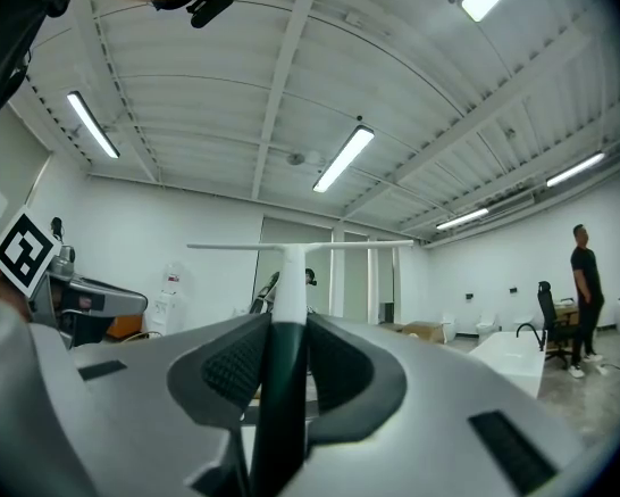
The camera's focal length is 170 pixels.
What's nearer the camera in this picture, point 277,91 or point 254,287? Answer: point 277,91
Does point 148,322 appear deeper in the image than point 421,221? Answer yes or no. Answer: no
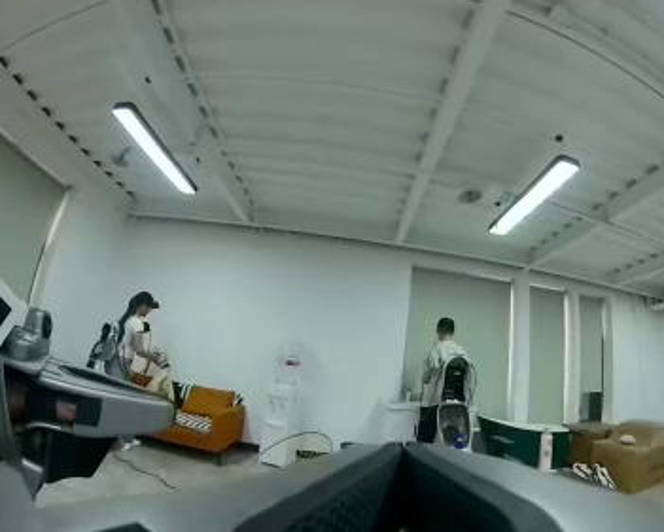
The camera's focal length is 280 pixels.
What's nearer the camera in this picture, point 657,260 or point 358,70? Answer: point 358,70
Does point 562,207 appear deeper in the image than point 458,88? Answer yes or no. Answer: yes
